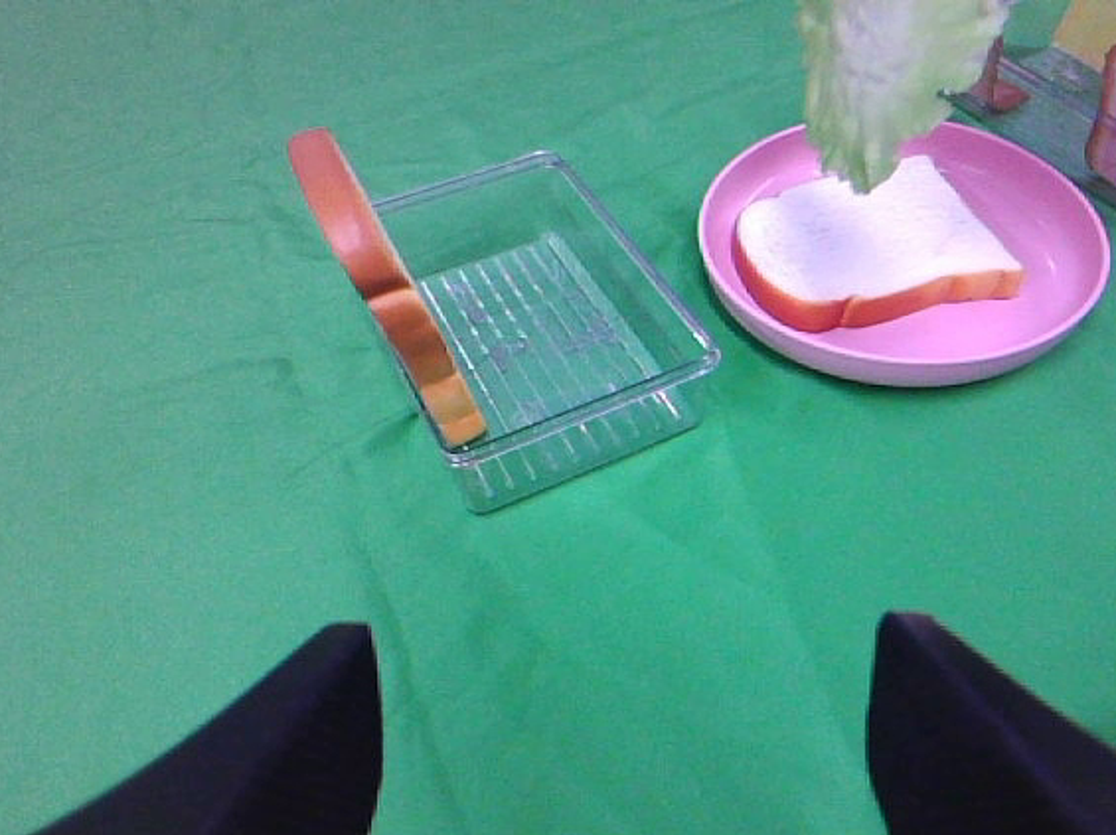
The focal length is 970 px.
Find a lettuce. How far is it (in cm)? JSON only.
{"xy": [881, 58], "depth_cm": 39.8}
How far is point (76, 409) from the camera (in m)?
0.500
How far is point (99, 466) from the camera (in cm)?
47.3
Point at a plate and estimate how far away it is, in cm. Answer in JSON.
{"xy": [951, 344], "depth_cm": 49.6}
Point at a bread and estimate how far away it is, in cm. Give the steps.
Pixel: (828, 257)
Edges: (740, 270), (980, 222)
Apparent span = √((980 - 740)² + (270 - 222)²) = 245 px
Physical span ≈ 13.3 cm
Distance = focal length × physical span / apparent span = 970 × 13.3 / 245 = 52.7 cm
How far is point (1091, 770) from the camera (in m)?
0.082
